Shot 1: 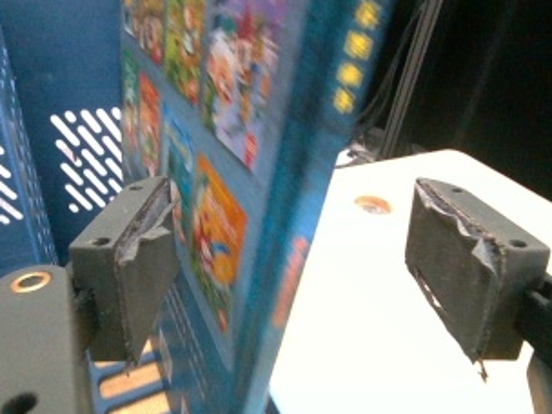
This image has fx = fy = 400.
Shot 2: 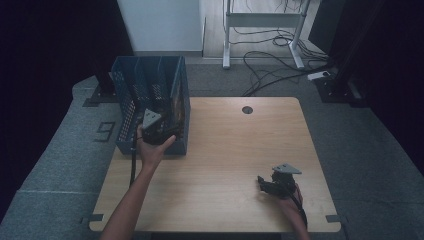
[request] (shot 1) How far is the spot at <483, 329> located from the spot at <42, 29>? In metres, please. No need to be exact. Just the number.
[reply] 0.28
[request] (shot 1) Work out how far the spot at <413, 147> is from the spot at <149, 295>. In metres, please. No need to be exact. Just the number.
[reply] 1.77
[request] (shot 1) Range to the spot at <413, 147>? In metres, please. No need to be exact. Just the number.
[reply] 1.72
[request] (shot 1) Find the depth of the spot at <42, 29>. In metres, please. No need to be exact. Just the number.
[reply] 0.24
